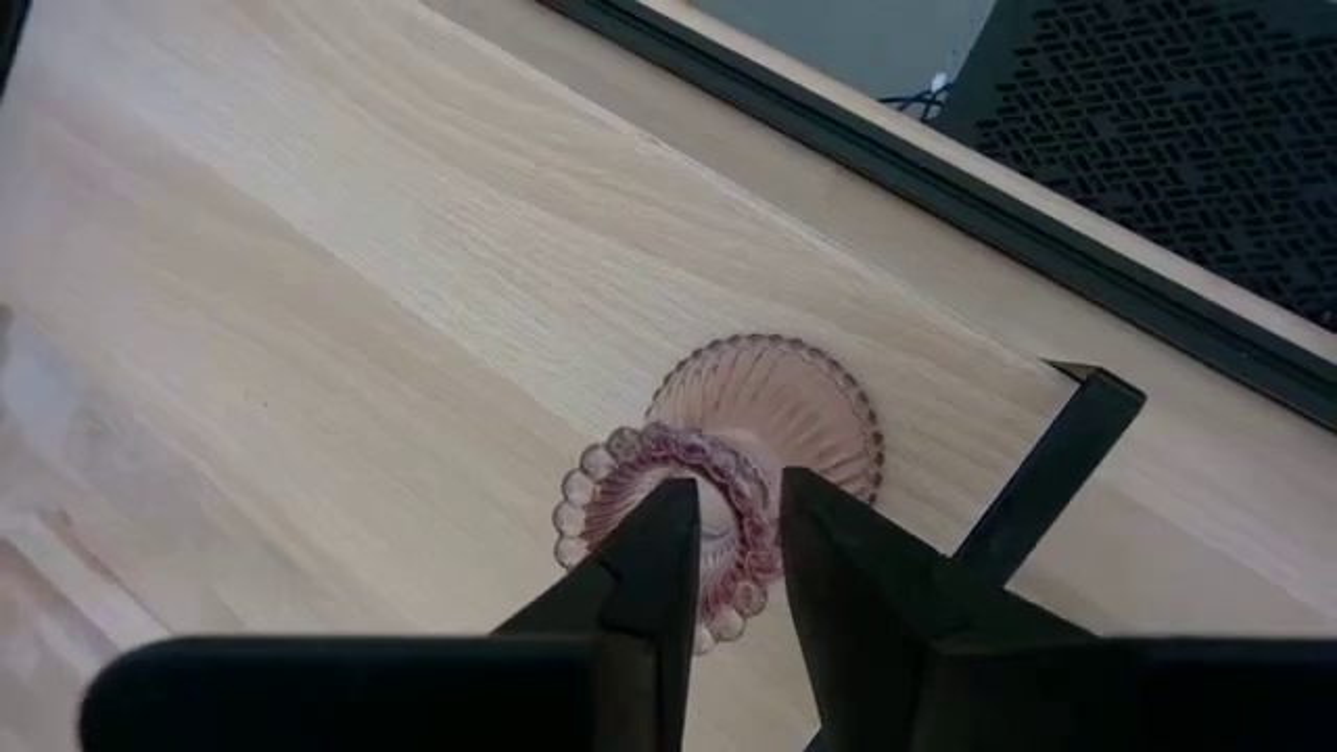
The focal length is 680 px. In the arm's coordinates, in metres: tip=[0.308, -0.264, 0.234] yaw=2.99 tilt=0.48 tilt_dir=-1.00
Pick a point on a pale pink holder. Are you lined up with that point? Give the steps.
Pale pink holder: pixel (778, 379)
Going straight down, the gripper lands at: (813, 446)
Offset right in the picture ≈ -0.007 m
Offset up in the picture ≈ 0.018 m
Picture right, in the arm's axes = (cos(yaw), sin(yaw)) = (cos(2.99), sin(2.99)) = (-0.989, 0.151)
Picture up, in the arm's axes = (-sin(yaw), cos(yaw)) = (-0.151, -0.989)
Move = offset right × picture right + offset up × picture up = -0.007 × (-0.989, 0.151) + 0.018 × (-0.151, -0.989) = (0.004, -0.019) m
Goal = tip + move = (0.308, -0.264) + (0.004, -0.019) = (0.312, -0.283) m
Length of the move = √(0.004² + (-0.019)²) = 0.019 m
Lined up (within 0.02 m)? 0.019 < 0.02, so yes
